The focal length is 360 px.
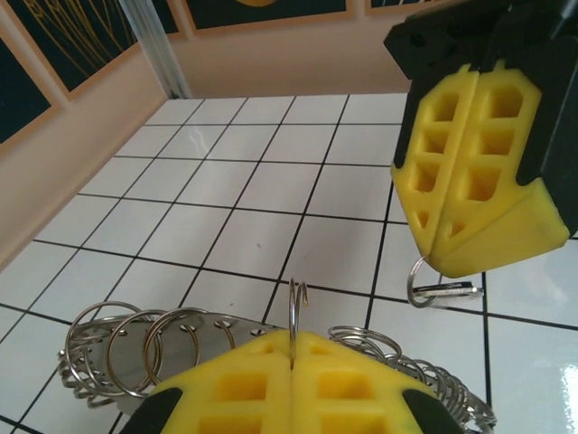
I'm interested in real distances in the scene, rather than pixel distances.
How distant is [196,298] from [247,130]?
328 mm

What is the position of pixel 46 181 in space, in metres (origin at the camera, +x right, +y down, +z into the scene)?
(-0.396, -0.062, 0.582)

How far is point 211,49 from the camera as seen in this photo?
73.9 cm

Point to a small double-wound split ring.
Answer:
(296, 306)

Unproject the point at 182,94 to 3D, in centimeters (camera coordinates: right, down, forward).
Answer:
(-24.3, -29.0, 82.9)

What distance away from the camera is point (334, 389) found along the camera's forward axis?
0.07m

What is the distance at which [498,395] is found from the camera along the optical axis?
0.890 ft

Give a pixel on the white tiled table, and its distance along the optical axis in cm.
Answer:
[262, 244], 42.8 cm

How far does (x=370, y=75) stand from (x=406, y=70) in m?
0.56

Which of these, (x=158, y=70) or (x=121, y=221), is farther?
(x=158, y=70)

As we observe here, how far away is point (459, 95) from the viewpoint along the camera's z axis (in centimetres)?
11.5

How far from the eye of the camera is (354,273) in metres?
0.37

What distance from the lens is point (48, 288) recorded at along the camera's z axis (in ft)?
1.48

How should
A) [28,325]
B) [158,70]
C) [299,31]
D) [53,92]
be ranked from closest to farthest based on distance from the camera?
[28,325] < [53,92] < [299,31] < [158,70]

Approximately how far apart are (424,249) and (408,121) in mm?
47

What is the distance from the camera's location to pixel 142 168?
0.60m

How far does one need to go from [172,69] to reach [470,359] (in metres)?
0.78

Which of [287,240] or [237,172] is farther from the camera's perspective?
[237,172]

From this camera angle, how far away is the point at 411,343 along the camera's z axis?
1.026 ft
